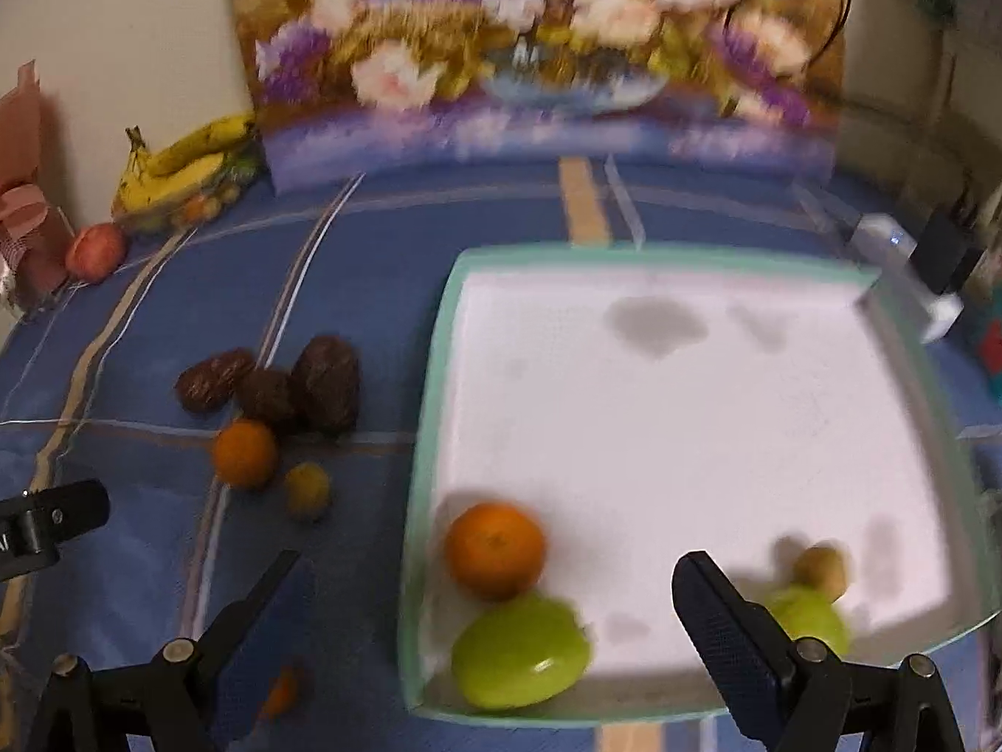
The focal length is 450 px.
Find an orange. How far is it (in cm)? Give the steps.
Pixel: (494, 549)
Endpoints: (454, 522), (537, 579)
Size in the image = √((537 − 454)² + (579 − 522)²) = 101 px
Real size ≈ 3.8 cm
Distance from the camera = focal length × real size ÷ size in the image = 450 × 3.8 ÷ 101 = 16.9 cm
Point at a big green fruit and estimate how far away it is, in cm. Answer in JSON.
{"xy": [527, 649], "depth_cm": 13.4}
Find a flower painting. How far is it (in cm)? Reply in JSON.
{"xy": [478, 83], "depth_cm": 31.5}
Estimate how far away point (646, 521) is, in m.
0.186
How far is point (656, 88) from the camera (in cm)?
30.0
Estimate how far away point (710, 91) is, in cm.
29.1
